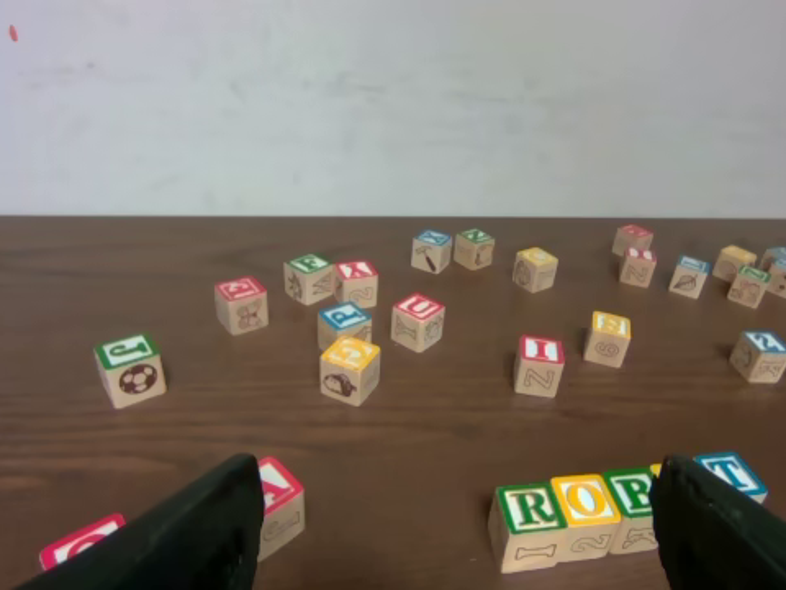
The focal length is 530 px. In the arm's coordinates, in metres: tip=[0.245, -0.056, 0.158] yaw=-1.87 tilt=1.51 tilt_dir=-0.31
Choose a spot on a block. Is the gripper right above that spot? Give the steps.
Block: pixel (128, 359)
Going straight down, the gripper lands: below the picture
Gap right in the picture: about -0.178 m
Gap up in the picture: about 0.191 m
Picture right, in the arm's axes = (cos(yaw), sin(yaw)) = (cos(-1.87), sin(-1.87)) = (-0.295, -0.956)
Picture up, in the arm's axes = (-sin(yaw), cos(yaw)) = (0.956, -0.295)
Move = gap right * picture right + gap up * picture up = -0.178 * (-0.295, -0.956) + 0.191 * (0.956, -0.295) = (0.235, 0.114) m
New position = tip + move = (0.245, -0.056) + (0.235, 0.114) = (0.480, 0.058) m
Distance to move = sqrt(0.235^2 + 0.114^2) = 0.261 m
Lined up (within 0.02 m)? 0.261 >= 0.02, so no
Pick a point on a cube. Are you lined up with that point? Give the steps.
Cube: pixel (762, 354)
Going straight down, the gripper lands: below the picture
Gap right in the picture: about 0.262 m
Gap up in the picture: about 0.268 m
Picture right, in the arm's axes = (cos(yaw), sin(yaw)) = (cos(-1.87), sin(-1.87)) = (-0.295, -0.956)
Picture up, in the arm's axes = (-sin(yaw), cos(yaw)) = (0.956, -0.295)
Move = gap right * picture right + gap up * picture up = 0.262 * (-0.295, -0.956) + 0.268 * (0.956, -0.295) = (0.179, -0.330) m
New position = tip + move = (0.245, -0.056) + (0.179, -0.330) = (0.424, -0.386) m
Distance to move = sqrt(0.179^2 + (-0.330)^2) = 0.375 m
Lined up (within 0.02 m)? 0.375 >= 0.02, so no
